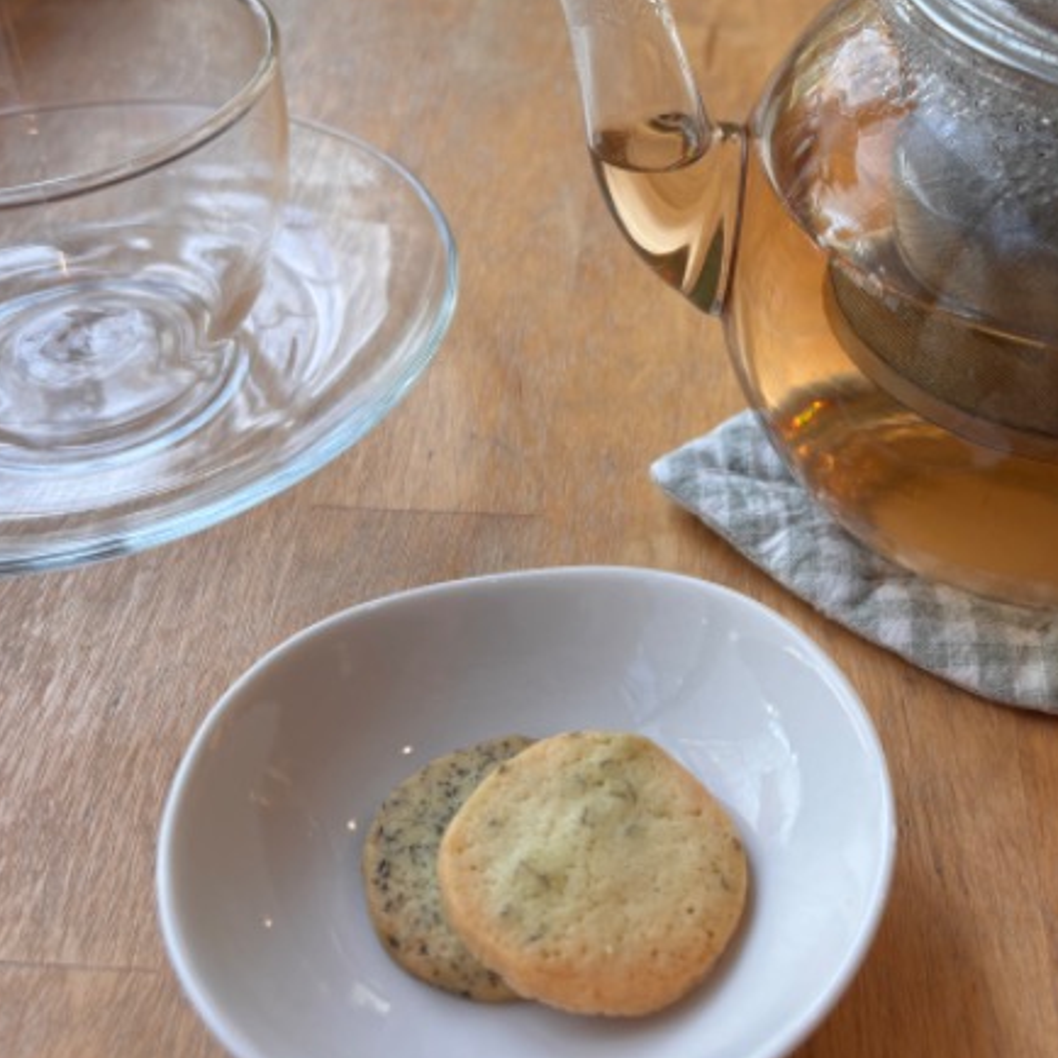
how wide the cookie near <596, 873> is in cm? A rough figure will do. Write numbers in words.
Five centimetres.
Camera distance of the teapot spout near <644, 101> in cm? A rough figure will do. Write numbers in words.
Forty-six centimetres.
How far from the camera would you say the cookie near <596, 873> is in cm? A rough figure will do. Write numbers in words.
Thirty-nine centimetres.
